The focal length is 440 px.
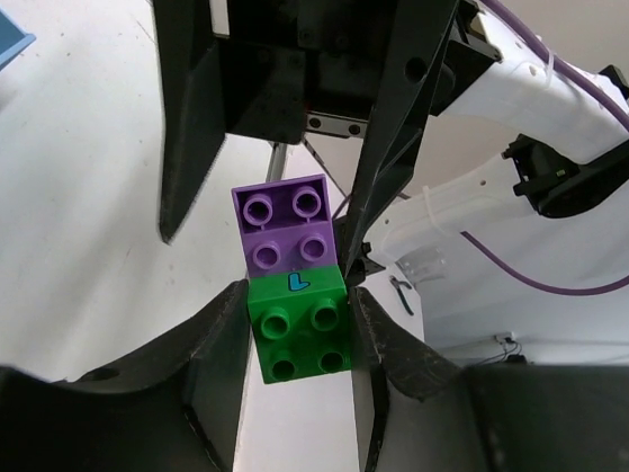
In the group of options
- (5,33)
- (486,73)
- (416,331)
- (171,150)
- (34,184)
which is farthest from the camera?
(416,331)

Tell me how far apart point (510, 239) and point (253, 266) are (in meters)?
1.073

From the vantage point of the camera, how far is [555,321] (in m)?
2.154

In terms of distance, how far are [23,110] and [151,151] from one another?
5.37 inches

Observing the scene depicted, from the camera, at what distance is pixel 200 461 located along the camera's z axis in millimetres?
85

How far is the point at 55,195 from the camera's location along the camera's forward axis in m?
0.380

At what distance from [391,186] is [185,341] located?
0.452ft

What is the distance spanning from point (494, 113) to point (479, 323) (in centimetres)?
234.6

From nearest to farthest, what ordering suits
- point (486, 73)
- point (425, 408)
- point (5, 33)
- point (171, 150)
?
point (425, 408) < point (171, 150) < point (486, 73) < point (5, 33)

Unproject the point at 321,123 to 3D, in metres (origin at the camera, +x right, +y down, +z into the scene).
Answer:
(0.003, -0.056, 0.220)

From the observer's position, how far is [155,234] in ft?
1.521

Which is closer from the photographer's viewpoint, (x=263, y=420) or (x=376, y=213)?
(x=376, y=213)

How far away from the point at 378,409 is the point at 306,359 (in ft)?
0.226

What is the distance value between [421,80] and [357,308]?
0.086 metres

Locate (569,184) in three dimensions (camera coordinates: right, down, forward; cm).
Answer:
(24.5, -5.0, 42.1)

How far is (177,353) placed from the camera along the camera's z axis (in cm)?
8.7

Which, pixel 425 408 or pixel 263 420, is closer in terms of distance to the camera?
pixel 425 408

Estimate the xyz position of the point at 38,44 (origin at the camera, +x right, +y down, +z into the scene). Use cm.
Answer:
(-26.1, -18.1, 41.9)

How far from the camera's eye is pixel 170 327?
1.440ft

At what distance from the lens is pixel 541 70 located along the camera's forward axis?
1.051ft

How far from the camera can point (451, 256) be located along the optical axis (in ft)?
3.708

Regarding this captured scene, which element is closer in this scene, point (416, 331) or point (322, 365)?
point (322, 365)

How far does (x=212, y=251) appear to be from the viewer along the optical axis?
0.532 m
